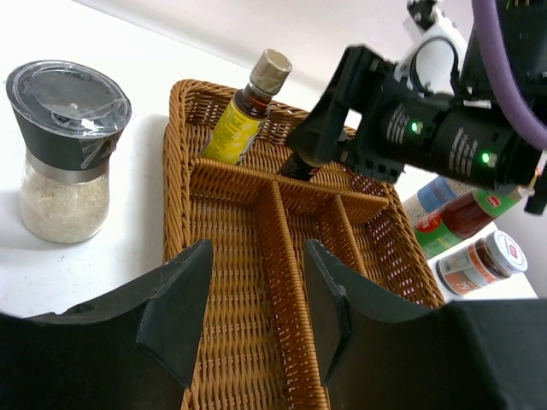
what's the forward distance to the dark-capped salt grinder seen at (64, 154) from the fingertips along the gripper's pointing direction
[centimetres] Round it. 6
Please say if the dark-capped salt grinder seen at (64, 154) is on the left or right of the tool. left
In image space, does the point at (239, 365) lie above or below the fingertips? below
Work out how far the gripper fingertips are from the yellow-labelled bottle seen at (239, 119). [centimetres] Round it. 18
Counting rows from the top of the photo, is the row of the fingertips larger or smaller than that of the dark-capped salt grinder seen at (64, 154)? larger
